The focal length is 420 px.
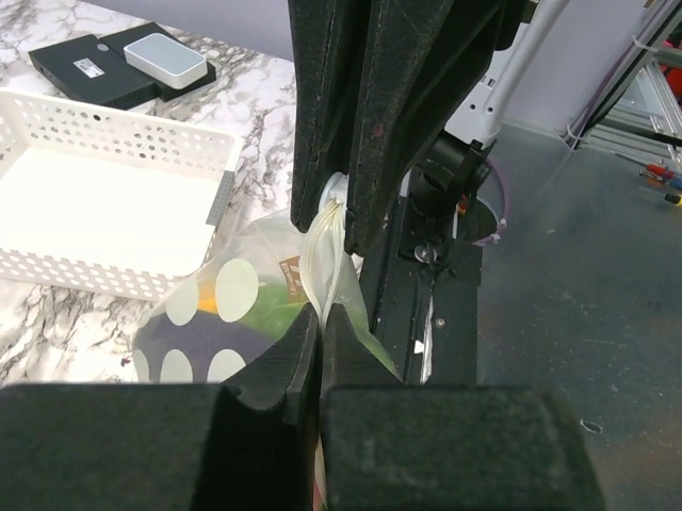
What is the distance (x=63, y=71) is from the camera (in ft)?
1.960

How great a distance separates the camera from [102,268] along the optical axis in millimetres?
391

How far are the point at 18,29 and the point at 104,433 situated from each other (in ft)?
2.969

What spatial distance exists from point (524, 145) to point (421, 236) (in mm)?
326

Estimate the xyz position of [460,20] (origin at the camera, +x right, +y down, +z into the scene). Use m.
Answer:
(0.030, -0.062, 0.107)

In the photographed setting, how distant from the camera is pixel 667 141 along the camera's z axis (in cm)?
83.5

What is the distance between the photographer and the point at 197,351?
0.202 meters

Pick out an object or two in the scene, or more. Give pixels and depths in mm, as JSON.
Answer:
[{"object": "white perforated basket", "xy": [116, 130], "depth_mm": 508}, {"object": "zipper strip", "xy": [323, 247], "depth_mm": 128}]

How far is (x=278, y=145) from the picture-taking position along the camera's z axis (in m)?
0.625

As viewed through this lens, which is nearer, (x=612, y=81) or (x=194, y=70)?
(x=194, y=70)

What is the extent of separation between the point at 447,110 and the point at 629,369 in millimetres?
535

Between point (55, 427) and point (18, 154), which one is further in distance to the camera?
point (18, 154)

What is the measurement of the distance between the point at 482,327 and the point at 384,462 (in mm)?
513

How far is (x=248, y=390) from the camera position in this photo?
0.075 metres

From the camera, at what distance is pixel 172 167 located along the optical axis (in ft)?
1.793

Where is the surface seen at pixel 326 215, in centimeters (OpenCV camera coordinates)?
(-0.5, -1.3, 12.2)

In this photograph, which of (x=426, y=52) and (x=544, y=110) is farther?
(x=544, y=110)

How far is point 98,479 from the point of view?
2.9cm
